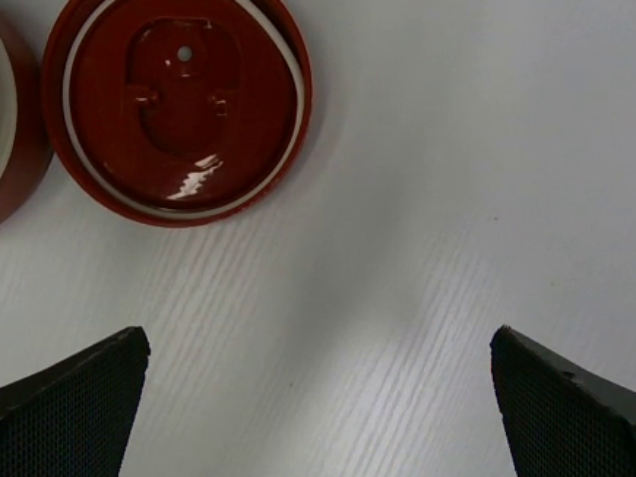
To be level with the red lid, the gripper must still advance 14.2 cm.
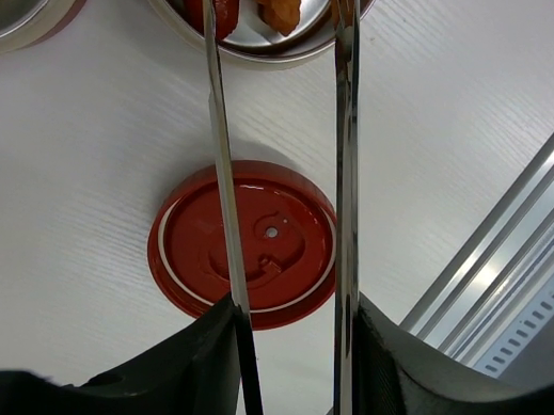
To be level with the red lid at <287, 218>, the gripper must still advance 9.0 cm.
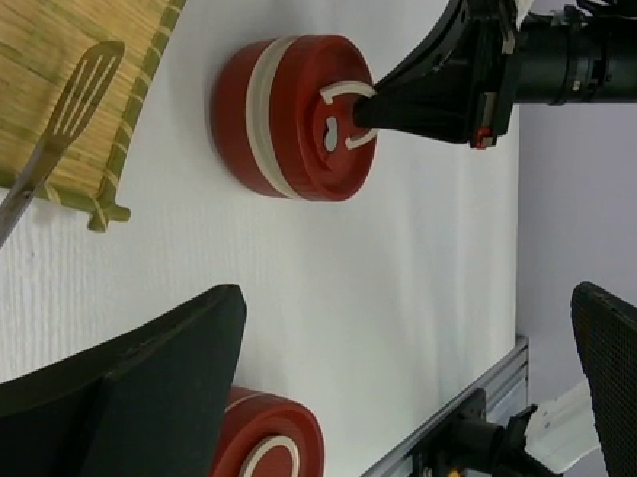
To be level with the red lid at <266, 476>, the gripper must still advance 2.9 cm.
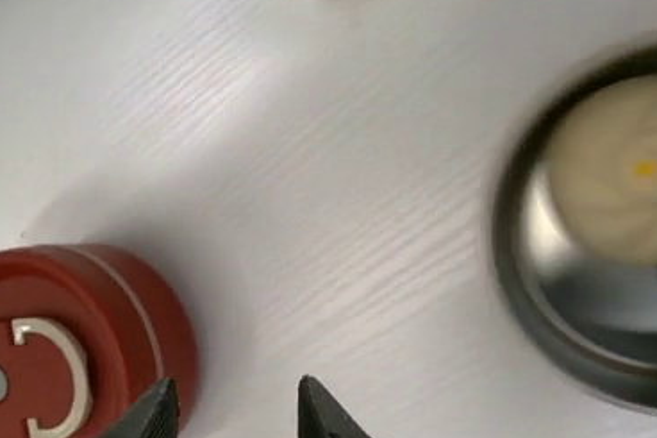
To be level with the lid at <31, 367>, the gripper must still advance 9.0 cm.
